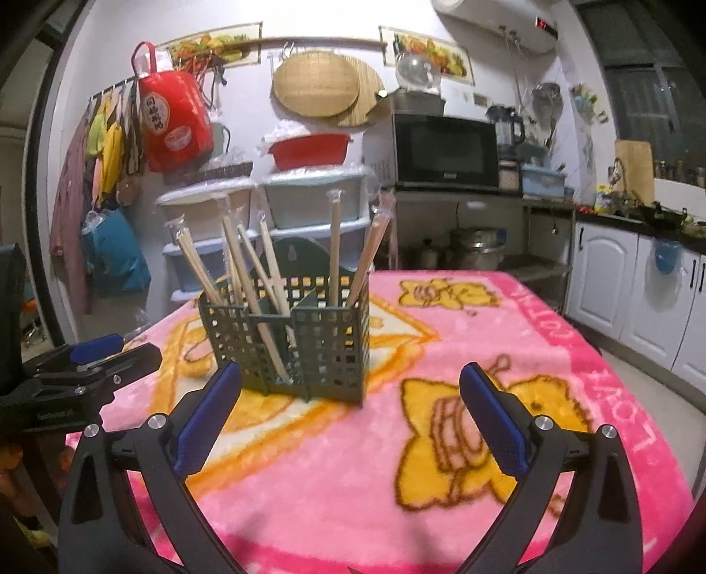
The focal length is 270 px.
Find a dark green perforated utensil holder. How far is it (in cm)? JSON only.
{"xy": [329, 361], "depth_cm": 25.3}
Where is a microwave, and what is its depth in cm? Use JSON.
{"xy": [410, 150], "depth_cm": 78.7}
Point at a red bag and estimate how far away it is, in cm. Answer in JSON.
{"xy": [175, 116], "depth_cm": 65.1}
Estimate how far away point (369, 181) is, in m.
0.837
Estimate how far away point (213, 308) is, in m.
0.258
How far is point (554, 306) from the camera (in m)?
1.230
